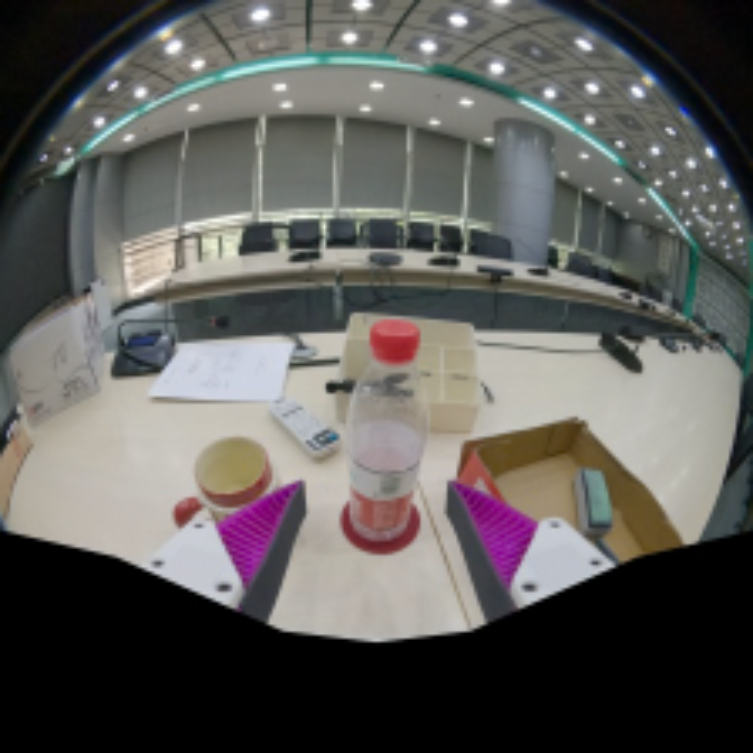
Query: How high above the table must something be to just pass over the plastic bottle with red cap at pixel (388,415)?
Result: It reaches 231 mm.
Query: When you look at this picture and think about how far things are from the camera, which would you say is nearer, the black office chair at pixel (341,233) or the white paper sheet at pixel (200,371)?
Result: The white paper sheet, I think.
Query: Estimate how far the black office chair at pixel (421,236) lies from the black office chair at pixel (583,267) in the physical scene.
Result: Best guess: 2753 mm.
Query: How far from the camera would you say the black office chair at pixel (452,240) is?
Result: I'd say 4966 mm.
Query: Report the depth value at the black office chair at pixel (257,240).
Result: Close to 3769 mm.
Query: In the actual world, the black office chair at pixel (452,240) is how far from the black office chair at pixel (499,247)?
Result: ~2264 mm
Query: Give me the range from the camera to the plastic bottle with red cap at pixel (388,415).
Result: Maybe 191 mm.
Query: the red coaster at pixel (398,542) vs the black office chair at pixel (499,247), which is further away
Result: The black office chair is deeper.
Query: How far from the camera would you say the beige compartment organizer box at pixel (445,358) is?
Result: The camera is 467 mm from the beige compartment organizer box at pixel (445,358).
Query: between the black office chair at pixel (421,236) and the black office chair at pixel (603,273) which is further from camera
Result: The black office chair at pixel (421,236) is the farther one.
